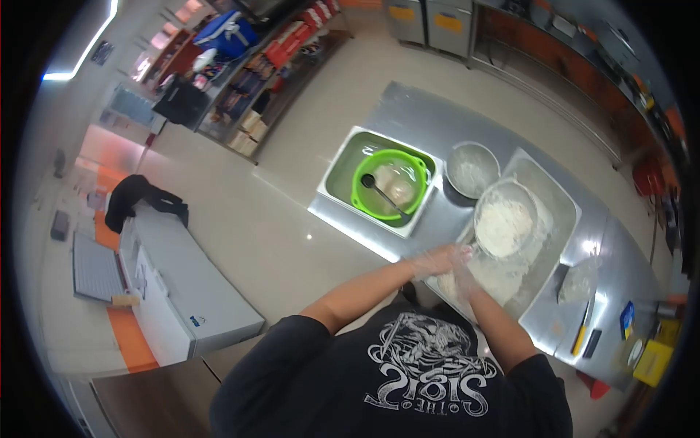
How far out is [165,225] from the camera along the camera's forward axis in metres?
2.034

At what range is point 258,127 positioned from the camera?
190.4cm

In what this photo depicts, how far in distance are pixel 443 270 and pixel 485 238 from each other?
0.169m

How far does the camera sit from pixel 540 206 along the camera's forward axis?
2.073 feet

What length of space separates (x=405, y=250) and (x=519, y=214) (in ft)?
1.315

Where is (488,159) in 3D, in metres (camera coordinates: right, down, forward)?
(0.488, -0.230, 0.690)

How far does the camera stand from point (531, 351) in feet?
1.059

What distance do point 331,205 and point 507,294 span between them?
29.08 inches

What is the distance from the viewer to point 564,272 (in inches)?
22.17

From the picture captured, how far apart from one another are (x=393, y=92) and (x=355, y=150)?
0.401 m

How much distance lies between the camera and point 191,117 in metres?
1.274

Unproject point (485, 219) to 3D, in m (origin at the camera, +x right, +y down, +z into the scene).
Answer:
(0.365, -0.010, 0.551)

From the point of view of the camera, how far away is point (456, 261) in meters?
0.496

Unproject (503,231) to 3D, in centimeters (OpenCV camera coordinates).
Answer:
(42.4, 2.6, 54.0)

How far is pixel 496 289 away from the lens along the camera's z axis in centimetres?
64.2

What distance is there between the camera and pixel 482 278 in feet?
2.190

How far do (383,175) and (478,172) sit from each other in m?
0.349
